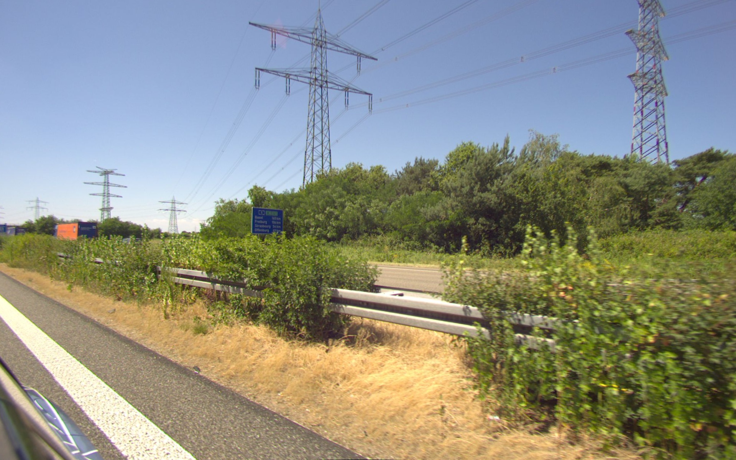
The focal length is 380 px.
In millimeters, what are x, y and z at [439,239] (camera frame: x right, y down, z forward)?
(6164, 800, 30483)

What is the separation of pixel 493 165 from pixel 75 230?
214 ft

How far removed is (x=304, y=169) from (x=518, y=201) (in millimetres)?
48552

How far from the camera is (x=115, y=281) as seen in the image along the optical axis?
353 inches

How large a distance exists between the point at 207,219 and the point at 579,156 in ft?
163

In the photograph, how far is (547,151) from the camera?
3368 cm

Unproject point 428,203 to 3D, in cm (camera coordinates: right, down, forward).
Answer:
(571, -215, 3313)

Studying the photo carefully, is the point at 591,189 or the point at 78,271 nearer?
the point at 78,271

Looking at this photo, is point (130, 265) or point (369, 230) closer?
point (130, 265)

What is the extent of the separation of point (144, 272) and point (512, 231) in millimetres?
24091

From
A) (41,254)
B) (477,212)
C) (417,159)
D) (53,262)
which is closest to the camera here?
(53,262)

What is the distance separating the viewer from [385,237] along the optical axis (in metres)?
35.6

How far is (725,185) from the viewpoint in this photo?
36881 millimetres

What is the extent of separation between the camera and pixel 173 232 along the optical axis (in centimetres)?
860

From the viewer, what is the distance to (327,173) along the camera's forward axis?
182ft

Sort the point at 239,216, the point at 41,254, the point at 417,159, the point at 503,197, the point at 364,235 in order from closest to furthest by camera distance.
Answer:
1. the point at 41,254
2. the point at 503,197
3. the point at 364,235
4. the point at 239,216
5. the point at 417,159

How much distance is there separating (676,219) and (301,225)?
39.7 metres

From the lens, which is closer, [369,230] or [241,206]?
[369,230]

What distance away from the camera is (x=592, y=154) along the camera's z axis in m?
39.3

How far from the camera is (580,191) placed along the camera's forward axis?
90.2 ft

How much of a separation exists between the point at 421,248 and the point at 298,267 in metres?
25.6

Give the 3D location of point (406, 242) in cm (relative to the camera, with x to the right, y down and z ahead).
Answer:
(383, 116, 3295)

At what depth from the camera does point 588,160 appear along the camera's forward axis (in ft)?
128
